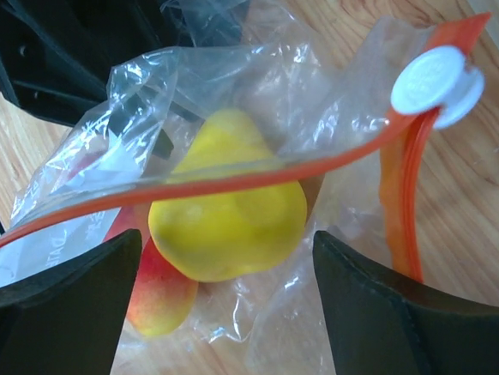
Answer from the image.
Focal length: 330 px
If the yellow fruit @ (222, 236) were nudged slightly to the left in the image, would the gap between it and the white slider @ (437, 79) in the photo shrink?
no

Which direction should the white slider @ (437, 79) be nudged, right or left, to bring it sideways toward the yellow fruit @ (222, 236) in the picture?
left

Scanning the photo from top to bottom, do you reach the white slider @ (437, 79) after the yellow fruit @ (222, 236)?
no

